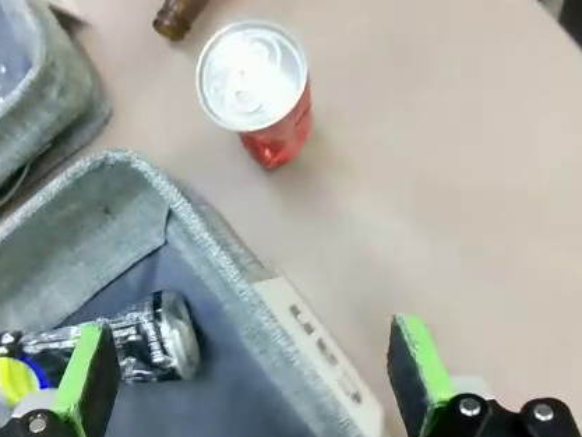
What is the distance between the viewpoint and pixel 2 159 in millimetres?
288

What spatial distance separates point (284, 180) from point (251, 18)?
0.422 ft

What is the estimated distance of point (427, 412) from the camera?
0.104 meters

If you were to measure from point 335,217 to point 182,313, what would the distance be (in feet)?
0.392

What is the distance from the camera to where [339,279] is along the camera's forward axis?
32.5 centimetres

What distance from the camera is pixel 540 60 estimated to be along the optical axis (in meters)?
0.342

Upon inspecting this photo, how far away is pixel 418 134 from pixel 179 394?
23.5 cm

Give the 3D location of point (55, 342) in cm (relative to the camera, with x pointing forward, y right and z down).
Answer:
(26.6, -13.5, 7.4)

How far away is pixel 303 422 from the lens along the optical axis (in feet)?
0.990

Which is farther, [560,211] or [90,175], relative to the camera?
[560,211]

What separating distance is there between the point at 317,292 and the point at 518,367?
148 millimetres

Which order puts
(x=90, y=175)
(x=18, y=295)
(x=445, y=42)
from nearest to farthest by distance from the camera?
(x=90, y=175) < (x=18, y=295) < (x=445, y=42)

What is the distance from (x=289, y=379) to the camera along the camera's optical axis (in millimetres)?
304

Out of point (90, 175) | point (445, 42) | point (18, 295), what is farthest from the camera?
point (445, 42)

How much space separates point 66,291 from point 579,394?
0.365 metres

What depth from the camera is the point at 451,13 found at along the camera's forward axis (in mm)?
352

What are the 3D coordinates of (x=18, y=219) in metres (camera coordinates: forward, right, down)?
(0.246, -0.146, 0.002)

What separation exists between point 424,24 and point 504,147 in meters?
0.108

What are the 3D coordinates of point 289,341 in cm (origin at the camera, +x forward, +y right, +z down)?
(23.0, 0.0, 5.7)

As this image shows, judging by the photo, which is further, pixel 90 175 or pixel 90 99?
pixel 90 99

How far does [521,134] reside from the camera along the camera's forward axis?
0.334m

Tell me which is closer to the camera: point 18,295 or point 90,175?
point 90,175

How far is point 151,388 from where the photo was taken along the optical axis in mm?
312
